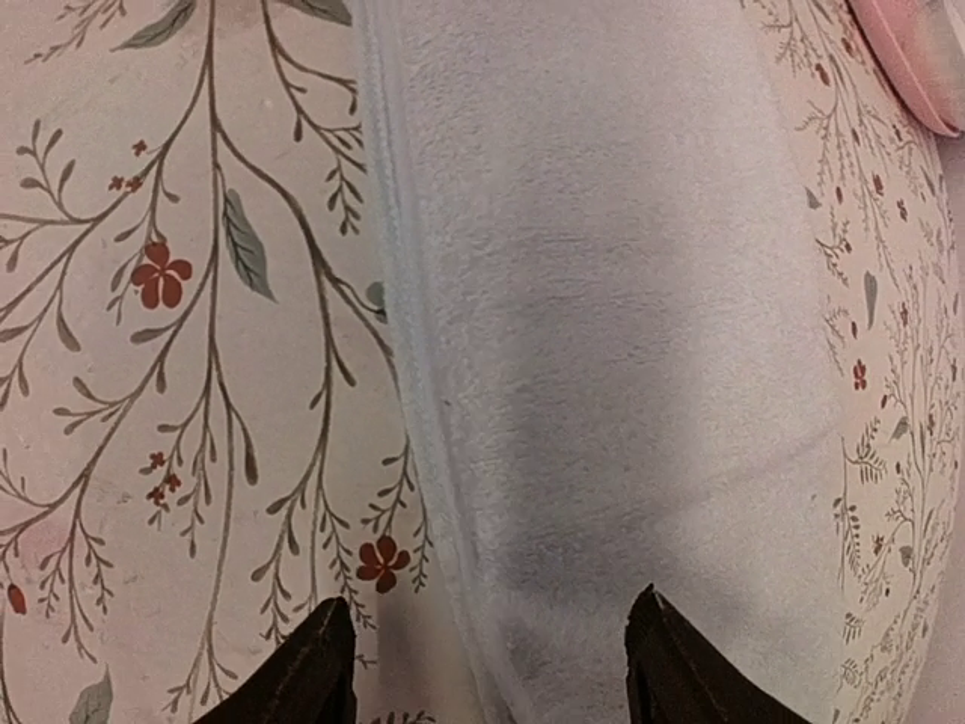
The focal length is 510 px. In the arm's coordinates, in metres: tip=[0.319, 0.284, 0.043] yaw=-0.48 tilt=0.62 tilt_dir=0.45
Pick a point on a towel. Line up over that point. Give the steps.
Towel: pixel (605, 272)
Spot straight below the gripper: (439, 567)
Error right in the picture ~ 0.053 m
Error up in the picture ~ 0.080 m
Picture right, in the arm's axes = (cos(yaw), sin(yaw)) = (cos(-0.48), sin(-0.48)) = (0.887, -0.462)
Picture up, in the arm's axes = (-sin(yaw), cos(yaw)) = (0.462, 0.887)
Move = error right * picture right + error up * picture up = 0.053 * (0.887, -0.462) + 0.080 * (0.462, 0.887) = (0.084, 0.046) m
Target = tip + move = (0.319, 0.284) + (0.084, 0.046) = (0.403, 0.330) m
Distance to move = sqrt(0.084**2 + 0.046**2) = 0.096 m
Lined up before the move (within 0.02 m)? 0.096 >= 0.02, so no
